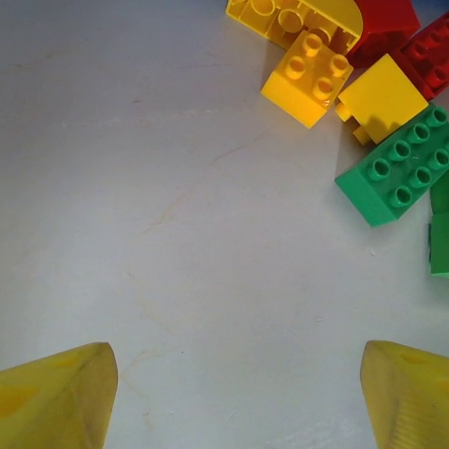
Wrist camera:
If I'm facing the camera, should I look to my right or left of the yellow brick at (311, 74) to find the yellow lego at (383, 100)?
left
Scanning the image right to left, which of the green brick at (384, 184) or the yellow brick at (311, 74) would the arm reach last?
the yellow brick
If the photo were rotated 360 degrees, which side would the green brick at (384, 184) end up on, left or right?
right
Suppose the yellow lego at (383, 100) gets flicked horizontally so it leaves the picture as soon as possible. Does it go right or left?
right
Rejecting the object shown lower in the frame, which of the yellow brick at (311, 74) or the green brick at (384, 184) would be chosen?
the yellow brick
